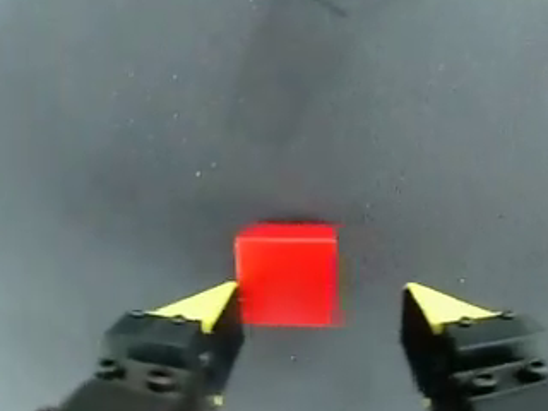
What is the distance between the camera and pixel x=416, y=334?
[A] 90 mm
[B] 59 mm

[A] 90 mm

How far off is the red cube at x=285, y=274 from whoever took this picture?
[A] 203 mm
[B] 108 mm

[B] 108 mm

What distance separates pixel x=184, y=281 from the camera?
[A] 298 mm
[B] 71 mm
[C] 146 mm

[C] 146 mm

